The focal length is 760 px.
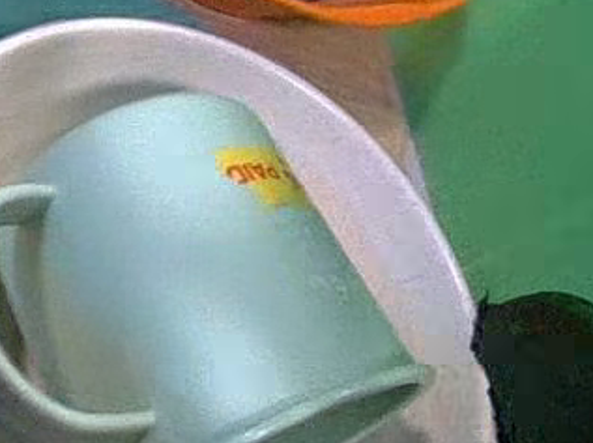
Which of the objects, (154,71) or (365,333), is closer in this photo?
(365,333)

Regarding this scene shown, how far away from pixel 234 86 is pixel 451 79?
15.1cm

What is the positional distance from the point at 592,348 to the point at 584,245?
0.193m

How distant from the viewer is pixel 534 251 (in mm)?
281

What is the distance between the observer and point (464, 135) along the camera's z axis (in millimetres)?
313

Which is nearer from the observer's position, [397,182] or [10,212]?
[10,212]

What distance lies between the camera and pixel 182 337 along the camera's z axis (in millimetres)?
132

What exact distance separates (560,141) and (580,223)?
31mm

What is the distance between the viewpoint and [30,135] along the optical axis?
0.169m

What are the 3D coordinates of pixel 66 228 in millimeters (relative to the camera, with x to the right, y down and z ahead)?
(-45, 1, 141)

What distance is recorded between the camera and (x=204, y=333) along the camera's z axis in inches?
5.22

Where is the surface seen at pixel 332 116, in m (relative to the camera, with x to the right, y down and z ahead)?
(0.009, -0.028, 0.206)

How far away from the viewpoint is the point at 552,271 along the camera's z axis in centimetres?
27.3

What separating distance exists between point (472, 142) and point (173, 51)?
0.159 m

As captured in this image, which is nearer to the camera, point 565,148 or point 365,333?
point 365,333

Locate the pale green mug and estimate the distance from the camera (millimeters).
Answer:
[188, 329], 133 millimeters

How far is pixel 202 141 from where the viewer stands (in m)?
0.155

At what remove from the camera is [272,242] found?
149 millimetres
